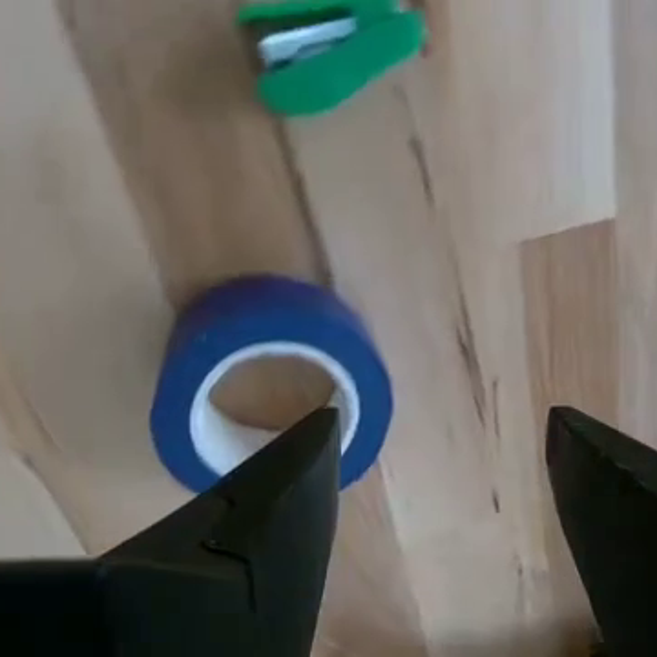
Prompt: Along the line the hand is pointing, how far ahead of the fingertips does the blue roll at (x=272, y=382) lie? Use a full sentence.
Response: The approach depth from the fingertips to the blue roll at (x=272, y=382) is about 5.9 centimetres.

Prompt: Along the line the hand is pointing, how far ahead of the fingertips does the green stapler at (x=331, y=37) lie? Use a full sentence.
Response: The approach depth from the fingertips to the green stapler at (x=331, y=37) is about 4.6 centimetres.

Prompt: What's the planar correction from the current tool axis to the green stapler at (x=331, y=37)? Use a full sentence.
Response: To line the gripper up with the green stapler at (x=331, y=37) in its own frame, it should move 2.5 centimetres left and 7.0 centimetres up.

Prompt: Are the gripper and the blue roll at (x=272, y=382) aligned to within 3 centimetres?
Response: no

